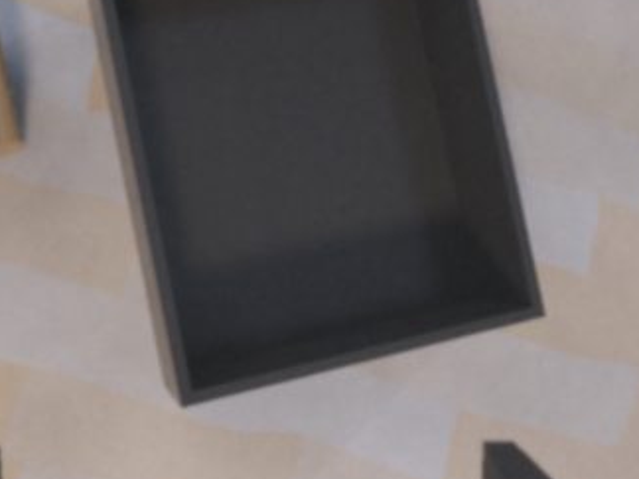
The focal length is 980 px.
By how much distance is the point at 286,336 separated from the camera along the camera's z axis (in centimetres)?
28.2

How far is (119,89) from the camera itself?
0.24m

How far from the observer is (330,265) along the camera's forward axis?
0.938 feet

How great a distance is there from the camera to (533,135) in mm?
307

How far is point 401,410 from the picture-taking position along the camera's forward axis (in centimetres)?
29.5

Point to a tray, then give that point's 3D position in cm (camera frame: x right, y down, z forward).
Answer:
(310,152), at (-0.3, -2.5, 28.4)

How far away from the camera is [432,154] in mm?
295

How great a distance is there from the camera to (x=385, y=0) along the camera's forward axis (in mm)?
291

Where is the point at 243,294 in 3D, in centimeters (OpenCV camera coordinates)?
(-2.2, 1.6, 27.9)

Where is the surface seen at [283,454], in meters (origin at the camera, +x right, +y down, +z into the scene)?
(-0.011, 0.061, 0.285)

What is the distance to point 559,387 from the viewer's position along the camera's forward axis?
1.011ft
